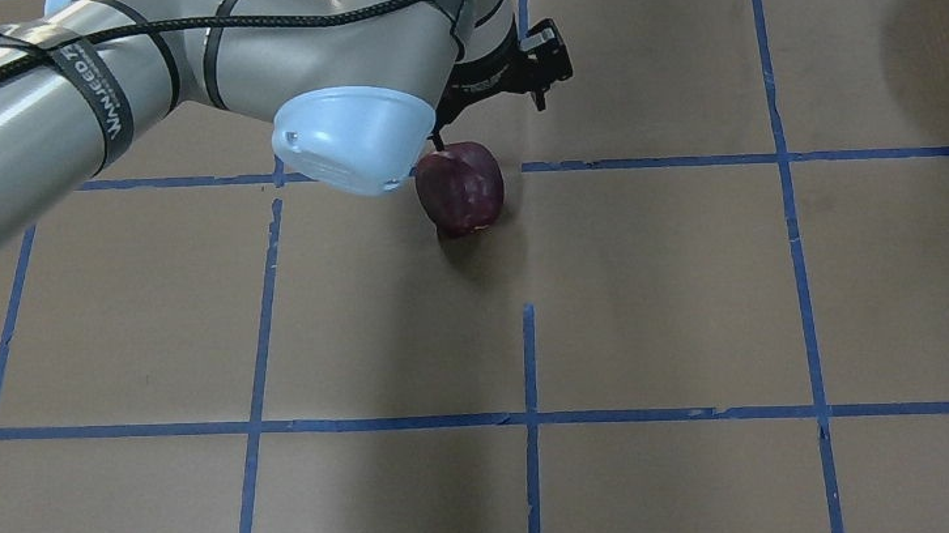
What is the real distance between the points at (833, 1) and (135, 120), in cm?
73.3
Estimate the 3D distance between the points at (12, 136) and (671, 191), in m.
0.603
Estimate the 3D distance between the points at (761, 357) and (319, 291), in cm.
40.1
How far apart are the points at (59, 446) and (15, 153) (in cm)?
51.1
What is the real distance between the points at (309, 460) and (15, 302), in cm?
33.0
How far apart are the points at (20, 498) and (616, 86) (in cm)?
65.3
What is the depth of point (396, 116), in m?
0.465
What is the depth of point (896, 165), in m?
0.864
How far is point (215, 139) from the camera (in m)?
0.915
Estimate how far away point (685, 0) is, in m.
0.950
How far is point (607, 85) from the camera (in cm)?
91.4
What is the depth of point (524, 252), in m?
0.848
